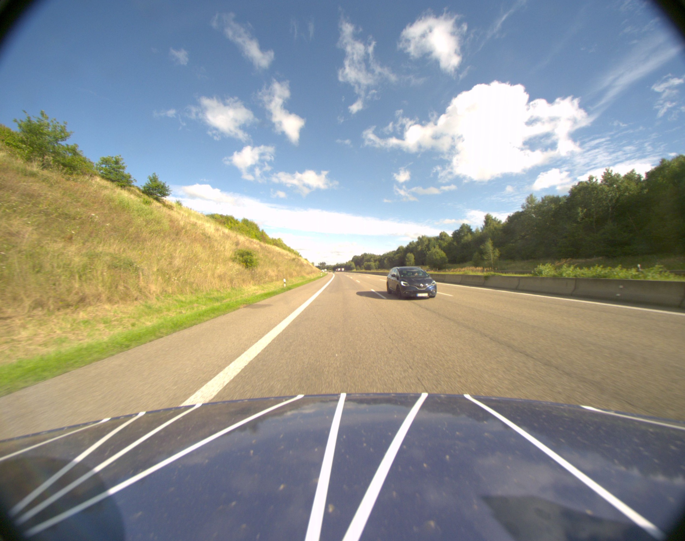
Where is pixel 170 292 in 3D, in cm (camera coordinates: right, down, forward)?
(-881, 98, 1224)

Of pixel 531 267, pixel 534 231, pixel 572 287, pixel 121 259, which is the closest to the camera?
pixel 572 287

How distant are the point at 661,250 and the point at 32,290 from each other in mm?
60391

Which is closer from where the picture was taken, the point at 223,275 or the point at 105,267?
the point at 105,267

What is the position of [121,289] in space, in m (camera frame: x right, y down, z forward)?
(-9.03, 0.66, 9.76)

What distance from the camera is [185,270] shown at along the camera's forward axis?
14989mm

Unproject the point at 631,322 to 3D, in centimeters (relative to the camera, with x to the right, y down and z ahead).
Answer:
(784, 134, 655)

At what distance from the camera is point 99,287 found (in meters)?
8.85

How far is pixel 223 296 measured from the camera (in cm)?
1608

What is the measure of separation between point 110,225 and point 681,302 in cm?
2588

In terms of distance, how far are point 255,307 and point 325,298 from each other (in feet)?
13.8

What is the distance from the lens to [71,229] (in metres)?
11.4

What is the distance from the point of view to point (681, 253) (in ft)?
99.6

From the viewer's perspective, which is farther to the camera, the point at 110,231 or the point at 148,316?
the point at 110,231

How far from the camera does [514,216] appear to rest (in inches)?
2627

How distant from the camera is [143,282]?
37.0ft

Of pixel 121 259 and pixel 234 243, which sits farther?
pixel 234 243

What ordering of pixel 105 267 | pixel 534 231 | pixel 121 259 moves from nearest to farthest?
1. pixel 105 267
2. pixel 121 259
3. pixel 534 231

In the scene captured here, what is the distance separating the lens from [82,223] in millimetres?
12656

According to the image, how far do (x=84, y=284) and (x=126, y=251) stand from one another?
257 inches

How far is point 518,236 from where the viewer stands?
65.2 metres

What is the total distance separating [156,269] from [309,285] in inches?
606

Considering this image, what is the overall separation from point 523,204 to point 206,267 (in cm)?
7779
